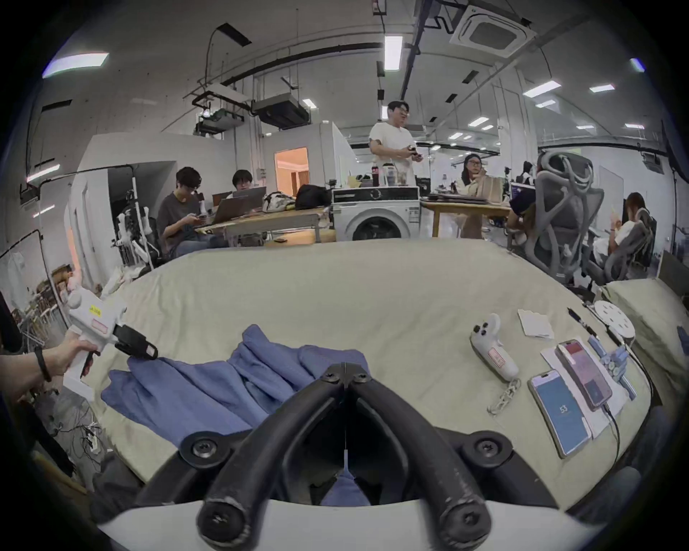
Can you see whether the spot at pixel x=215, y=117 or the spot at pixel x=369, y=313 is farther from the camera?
spot at pixel x=215, y=117
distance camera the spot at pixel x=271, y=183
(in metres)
5.9
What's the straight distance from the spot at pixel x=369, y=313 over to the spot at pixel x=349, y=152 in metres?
8.4
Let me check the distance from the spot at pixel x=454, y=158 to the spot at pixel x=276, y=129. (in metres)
6.5
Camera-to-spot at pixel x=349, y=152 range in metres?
7.2
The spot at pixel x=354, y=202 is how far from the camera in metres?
1.3
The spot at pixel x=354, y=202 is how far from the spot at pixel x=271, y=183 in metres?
5.7
